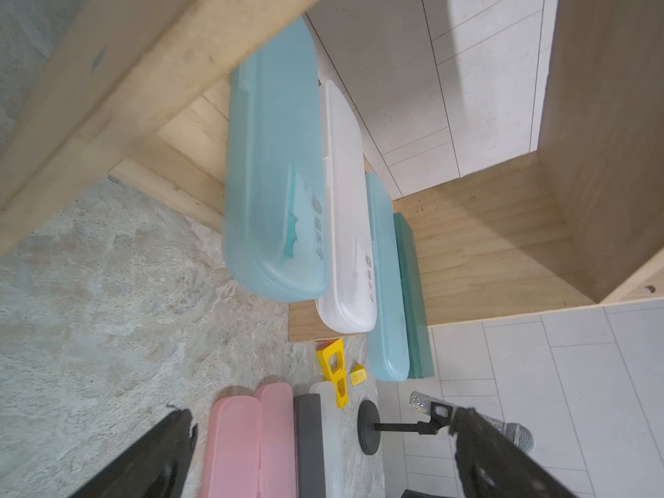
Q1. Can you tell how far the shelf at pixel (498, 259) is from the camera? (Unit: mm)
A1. ~357 millimeters

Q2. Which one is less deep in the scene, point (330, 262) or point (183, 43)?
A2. point (183, 43)

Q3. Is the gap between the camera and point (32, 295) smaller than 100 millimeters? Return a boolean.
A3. false

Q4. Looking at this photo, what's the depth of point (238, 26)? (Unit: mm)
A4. ~63 millimeters

